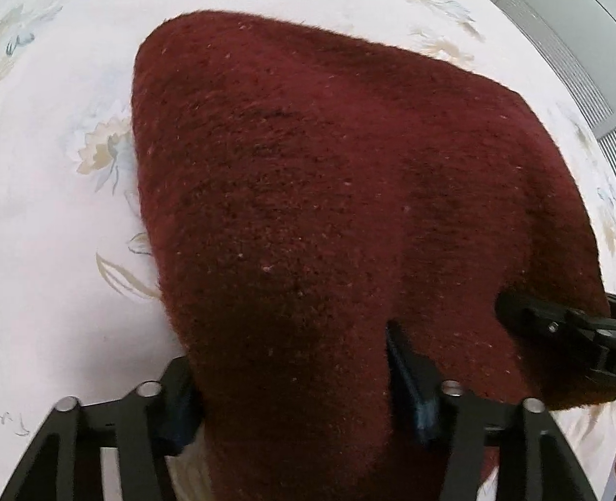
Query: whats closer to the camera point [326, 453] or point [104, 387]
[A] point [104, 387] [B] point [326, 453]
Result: B
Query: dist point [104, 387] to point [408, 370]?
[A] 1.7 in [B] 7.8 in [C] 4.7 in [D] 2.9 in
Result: C
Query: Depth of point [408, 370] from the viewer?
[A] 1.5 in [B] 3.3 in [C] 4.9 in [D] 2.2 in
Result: B
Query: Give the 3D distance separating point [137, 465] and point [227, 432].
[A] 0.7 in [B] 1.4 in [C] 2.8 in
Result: B
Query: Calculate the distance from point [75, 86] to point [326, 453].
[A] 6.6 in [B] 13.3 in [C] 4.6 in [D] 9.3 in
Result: D
